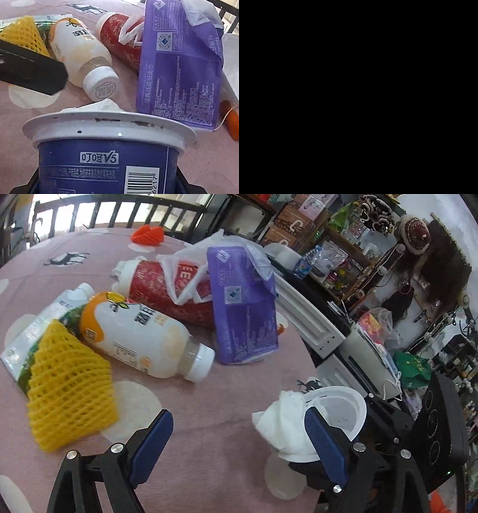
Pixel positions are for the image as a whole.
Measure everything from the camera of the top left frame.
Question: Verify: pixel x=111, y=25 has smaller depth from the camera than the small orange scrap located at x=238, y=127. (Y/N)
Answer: N

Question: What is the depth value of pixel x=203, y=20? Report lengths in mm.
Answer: 192 millimeters

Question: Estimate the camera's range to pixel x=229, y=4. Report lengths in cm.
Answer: 116.0 centimeters

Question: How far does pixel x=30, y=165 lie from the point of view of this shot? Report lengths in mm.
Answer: 165 millimeters

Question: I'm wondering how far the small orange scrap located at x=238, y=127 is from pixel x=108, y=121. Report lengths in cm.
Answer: 23.7 centimeters

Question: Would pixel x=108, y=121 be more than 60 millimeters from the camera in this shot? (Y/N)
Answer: Y

